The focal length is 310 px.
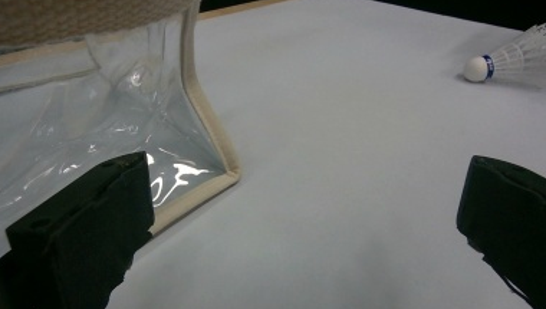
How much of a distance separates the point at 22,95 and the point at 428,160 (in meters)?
0.351

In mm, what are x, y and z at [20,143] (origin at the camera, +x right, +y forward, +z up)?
(-186, 228, 8)

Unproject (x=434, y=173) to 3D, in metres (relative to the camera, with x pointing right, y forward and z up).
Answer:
(0.113, 0.215, -0.013)

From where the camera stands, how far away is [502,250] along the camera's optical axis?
0.250ft

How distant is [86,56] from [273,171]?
283mm

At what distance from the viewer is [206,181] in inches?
7.79

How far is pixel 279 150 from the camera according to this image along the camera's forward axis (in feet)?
0.753

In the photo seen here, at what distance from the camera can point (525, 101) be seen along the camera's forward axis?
12.04 inches

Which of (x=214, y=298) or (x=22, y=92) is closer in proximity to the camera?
(x=214, y=298)

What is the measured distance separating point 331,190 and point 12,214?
7.48 inches

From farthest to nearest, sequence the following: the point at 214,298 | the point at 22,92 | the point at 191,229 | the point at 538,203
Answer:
1. the point at 22,92
2. the point at 191,229
3. the point at 214,298
4. the point at 538,203

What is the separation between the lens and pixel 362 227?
6.99 inches

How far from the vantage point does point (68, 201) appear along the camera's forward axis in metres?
0.063

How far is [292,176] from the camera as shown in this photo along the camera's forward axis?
0.209 meters

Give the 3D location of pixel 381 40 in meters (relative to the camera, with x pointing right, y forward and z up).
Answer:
(0.149, 0.425, 0.156)

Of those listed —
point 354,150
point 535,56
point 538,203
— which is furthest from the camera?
point 535,56

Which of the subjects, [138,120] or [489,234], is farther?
[138,120]

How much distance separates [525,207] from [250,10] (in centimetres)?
53.7

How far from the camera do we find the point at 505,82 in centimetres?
34.0

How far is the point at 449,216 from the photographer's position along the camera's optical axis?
0.610ft

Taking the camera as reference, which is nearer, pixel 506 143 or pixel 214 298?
pixel 214 298

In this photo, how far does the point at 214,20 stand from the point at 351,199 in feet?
1.302

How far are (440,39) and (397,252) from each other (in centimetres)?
39.3
